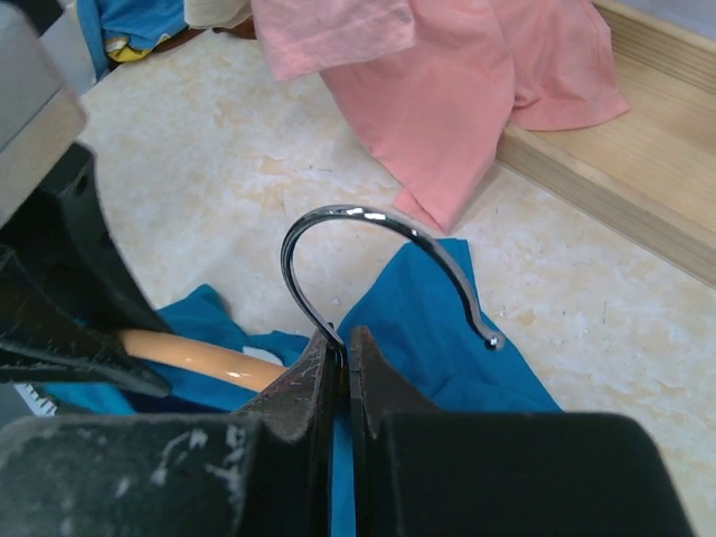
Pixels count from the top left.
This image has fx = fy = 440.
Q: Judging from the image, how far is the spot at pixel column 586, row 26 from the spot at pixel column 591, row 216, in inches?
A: Just about 8.5 inches.
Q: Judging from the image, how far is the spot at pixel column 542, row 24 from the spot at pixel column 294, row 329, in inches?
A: Just about 17.5 inches.
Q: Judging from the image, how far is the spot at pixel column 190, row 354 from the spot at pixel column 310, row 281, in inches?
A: Just about 12.4 inches.
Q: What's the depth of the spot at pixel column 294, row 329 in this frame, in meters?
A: Roughly 0.470 meters.
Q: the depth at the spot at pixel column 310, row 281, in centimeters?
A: Somewhere near 48.9 centimeters.
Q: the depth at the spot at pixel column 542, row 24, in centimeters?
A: The depth is 49.5 centimeters.
